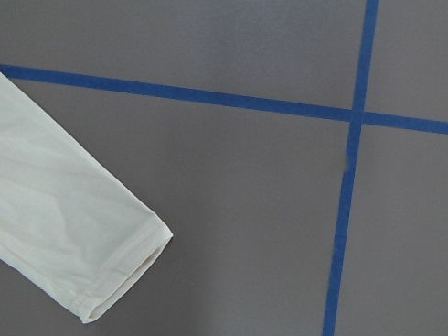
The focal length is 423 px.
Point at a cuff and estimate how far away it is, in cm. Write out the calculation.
Position in the image: (113, 274)
Opposite edges: (79, 317), (164, 223)
Span in the image = √((164 − 79)² + (317 − 223)²) = 127 px
Real span ≈ 9.8 cm
Depth = focal length × real span ÷ span in the image = 423 × 9.8 ÷ 127 = 32.6 cm
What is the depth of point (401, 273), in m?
0.346
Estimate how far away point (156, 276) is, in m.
0.344
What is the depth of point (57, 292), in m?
0.331
